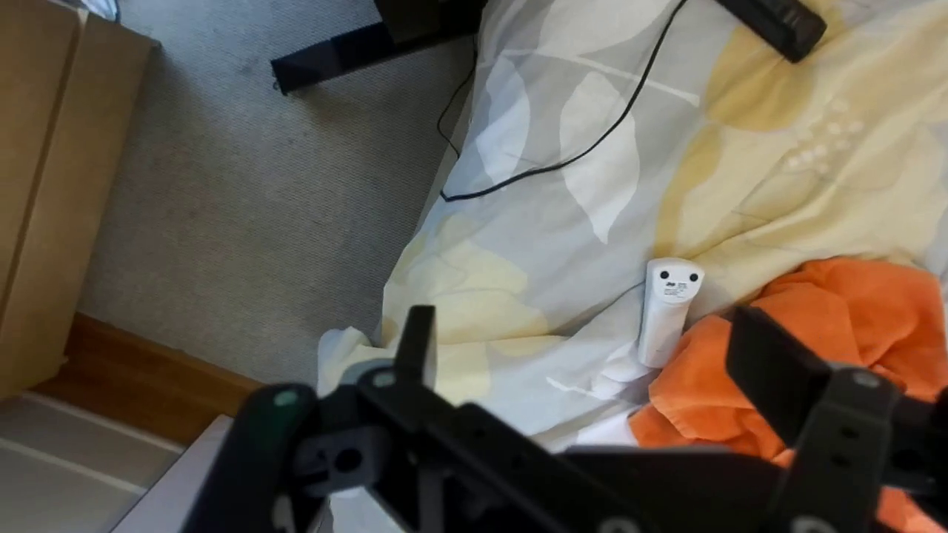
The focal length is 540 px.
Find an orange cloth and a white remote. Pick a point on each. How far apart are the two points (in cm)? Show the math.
Orange cloth: at (863, 314), depth ≈ 64.0 cm
White remote: at (666, 317), depth ≈ 63.2 cm
Offset across the image ≈ 23.3 cm
Depth offset = 64.0 − 63.2 = 0.8 cm
Total distance = √(offset across the image² + depth offset²) = √(23.3² + 0.8²) = 23.3 cm
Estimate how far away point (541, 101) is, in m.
0.595
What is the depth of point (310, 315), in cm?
137.0
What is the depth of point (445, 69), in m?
1.258
